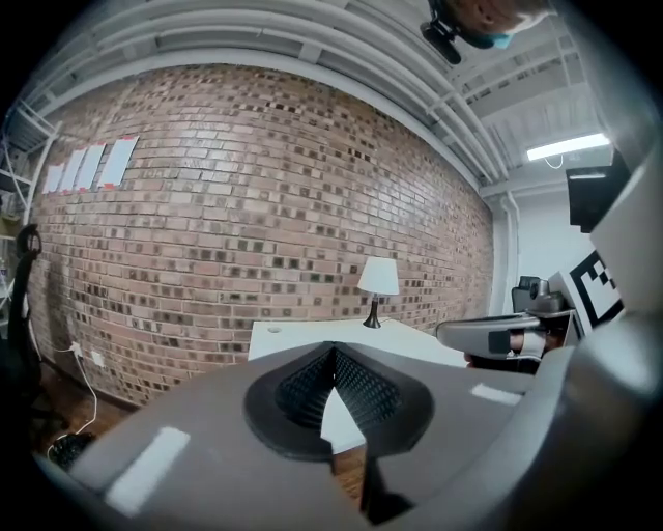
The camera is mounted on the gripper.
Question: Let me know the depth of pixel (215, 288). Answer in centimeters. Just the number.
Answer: 58.5

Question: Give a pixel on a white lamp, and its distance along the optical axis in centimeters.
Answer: (377, 278), 70.6 centimeters

